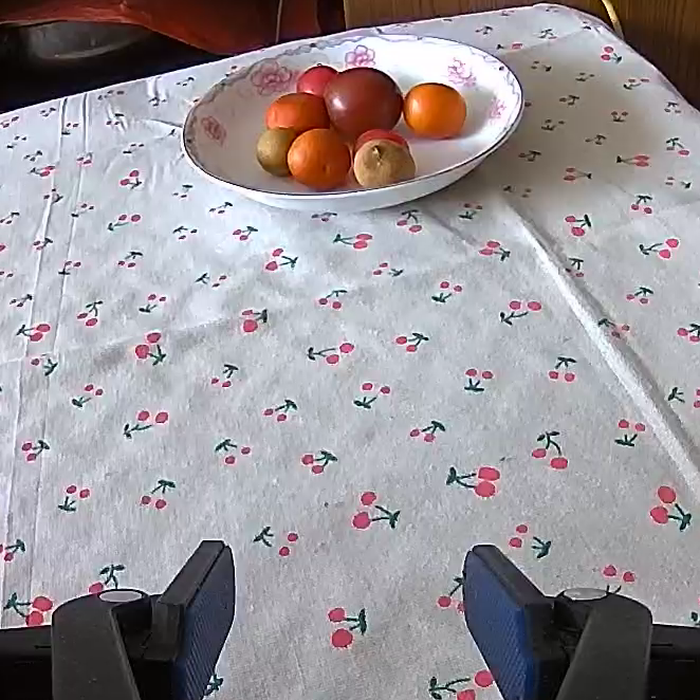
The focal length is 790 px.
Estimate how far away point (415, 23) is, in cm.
49.2
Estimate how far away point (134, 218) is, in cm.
38.9
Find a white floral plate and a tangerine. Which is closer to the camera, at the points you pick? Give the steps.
White floral plate: at (226, 120), depth ≈ 41.1 cm
Tangerine: at (320, 158), depth ≈ 35.6 cm
Depths: 35.6 < 41.1
Answer: tangerine
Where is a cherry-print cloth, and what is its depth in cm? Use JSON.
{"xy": [608, 357], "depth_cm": 28.1}
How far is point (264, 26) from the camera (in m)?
0.605
